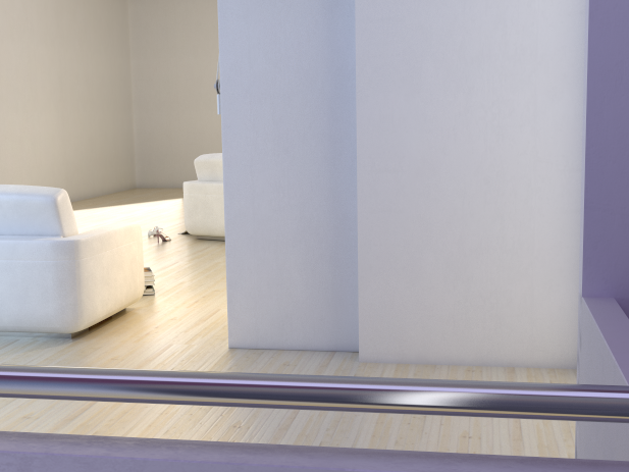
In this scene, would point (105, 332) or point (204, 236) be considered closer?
point (105, 332)

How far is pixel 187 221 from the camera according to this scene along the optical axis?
29.5 ft

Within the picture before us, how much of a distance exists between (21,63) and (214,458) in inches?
457

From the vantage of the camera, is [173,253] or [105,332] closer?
[105,332]

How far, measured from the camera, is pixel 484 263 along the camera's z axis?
169 inches

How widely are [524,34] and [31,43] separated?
372 inches

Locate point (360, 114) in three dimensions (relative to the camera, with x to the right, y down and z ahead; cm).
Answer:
(22, -58, 431)

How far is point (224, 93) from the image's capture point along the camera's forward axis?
4.62 m

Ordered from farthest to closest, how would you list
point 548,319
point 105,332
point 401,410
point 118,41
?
point 118,41 → point 105,332 → point 548,319 → point 401,410

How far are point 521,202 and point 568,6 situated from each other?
91 cm

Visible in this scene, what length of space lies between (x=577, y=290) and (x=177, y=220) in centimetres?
711

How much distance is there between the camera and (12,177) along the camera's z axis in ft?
38.3

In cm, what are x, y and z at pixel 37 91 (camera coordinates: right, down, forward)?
(-375, -196, 1230)

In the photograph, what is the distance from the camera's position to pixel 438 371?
14.1ft

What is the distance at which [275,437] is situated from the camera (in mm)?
3449

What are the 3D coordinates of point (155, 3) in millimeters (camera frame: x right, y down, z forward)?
(-2674, -3910, 15283)

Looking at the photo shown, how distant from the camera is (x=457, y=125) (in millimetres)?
4232

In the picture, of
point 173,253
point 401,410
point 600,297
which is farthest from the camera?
point 173,253

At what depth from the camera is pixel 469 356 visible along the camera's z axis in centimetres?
437

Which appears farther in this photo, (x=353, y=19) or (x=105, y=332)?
(x=105, y=332)

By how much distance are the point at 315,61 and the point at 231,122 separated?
0.53 metres

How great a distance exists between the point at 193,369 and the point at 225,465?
329 cm

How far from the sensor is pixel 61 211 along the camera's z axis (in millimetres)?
4993
